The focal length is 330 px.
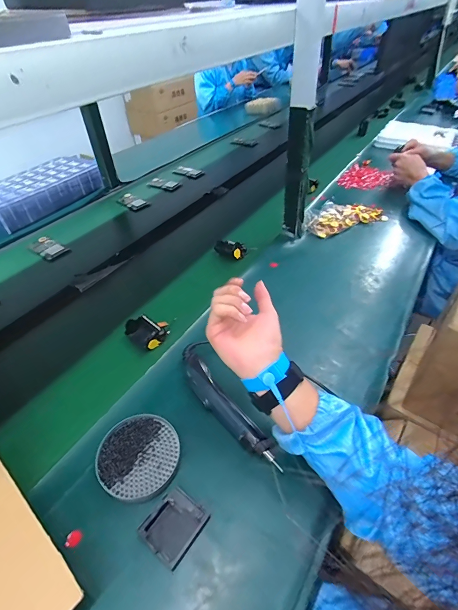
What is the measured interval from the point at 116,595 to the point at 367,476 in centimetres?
31.2

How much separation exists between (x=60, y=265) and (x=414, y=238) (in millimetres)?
937

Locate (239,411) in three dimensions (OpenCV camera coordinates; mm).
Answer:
(16, 163, 499)

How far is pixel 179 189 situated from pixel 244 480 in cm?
102.4

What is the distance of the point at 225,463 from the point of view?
459 millimetres

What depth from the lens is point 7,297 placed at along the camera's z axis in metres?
0.777

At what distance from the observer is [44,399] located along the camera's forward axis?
20.64 inches

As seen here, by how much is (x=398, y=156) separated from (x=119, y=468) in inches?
43.78

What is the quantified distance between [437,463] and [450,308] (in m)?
0.466

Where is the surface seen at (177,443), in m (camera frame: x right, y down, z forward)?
(-0.075, 0.204, 0.480)

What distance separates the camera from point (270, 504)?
42.1 centimetres

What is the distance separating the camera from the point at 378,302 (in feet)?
2.288

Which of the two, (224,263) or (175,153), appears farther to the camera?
(175,153)

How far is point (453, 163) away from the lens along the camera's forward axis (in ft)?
3.646

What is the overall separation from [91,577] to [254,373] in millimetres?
304

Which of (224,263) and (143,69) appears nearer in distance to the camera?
(143,69)

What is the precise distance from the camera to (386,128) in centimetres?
150.6

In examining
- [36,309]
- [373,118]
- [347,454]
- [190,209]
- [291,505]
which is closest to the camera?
[347,454]

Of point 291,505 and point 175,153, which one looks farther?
point 175,153

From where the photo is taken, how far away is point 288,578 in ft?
1.224

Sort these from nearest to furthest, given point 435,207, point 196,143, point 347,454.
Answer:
point 347,454 < point 435,207 < point 196,143

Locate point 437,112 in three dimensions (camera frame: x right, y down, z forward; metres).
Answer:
(1.077, -0.997, 1.691)

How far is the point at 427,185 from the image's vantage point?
91.2cm
